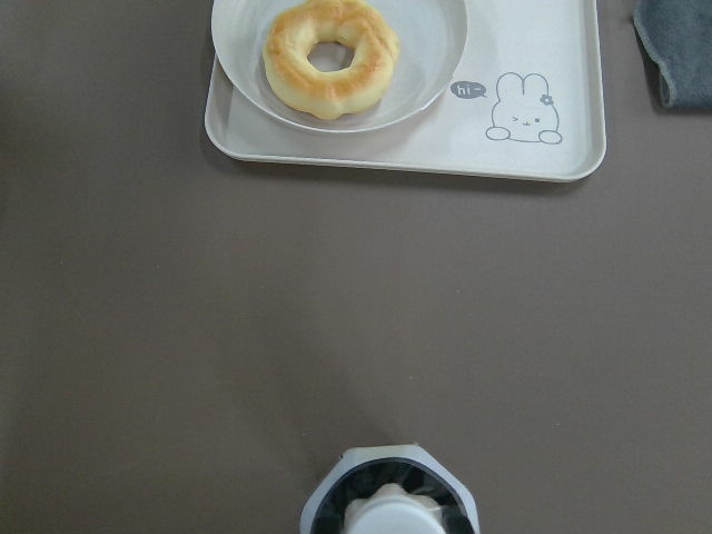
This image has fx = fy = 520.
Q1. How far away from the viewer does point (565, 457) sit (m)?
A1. 0.345 m

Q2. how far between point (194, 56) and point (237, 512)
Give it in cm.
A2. 34.8 cm

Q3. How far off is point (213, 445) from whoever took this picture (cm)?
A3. 34.4 cm

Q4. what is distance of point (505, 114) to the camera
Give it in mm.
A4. 411 mm

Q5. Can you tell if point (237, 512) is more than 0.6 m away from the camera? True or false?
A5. False

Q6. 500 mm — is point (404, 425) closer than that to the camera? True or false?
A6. True

